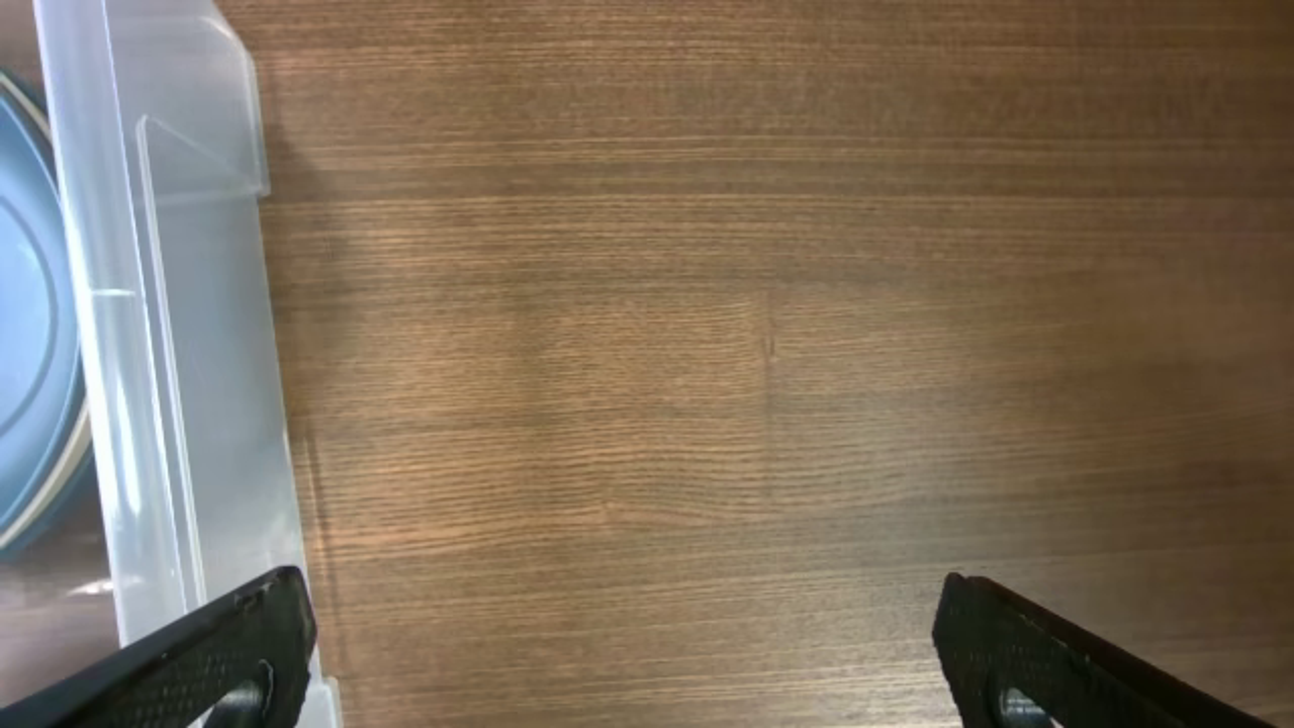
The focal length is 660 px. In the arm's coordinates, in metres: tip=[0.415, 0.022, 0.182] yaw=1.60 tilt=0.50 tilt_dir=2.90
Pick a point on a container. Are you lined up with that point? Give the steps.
Container: pixel (150, 71)
Where the gripper would land: (578, 463)
Offset right in the image ≈ -0.115 m
Offset up in the image ≈ 0.110 m
Image right, in the arm's axes = (cos(yaw), sin(yaw)) = (cos(1.60), sin(1.60)) = (-0.029, 1.000)
Image up, in the arm's axes = (-sin(yaw), cos(yaw)) = (-1.000, -0.029)
Move = offset right × image right + offset up × image up = -0.115 × (-0.029, 1.000) + 0.110 × (-1.000, -0.029) = (-0.107, -0.118) m
Goal = tip + move = (0.415, 0.022) + (-0.107, -0.118) = (0.308, -0.096) m
Length of the move = √((-0.107)² + (-0.118)²) = 0.159 m
Lined up (within 0.02 m)? 0.159 ≥ 0.02, so no
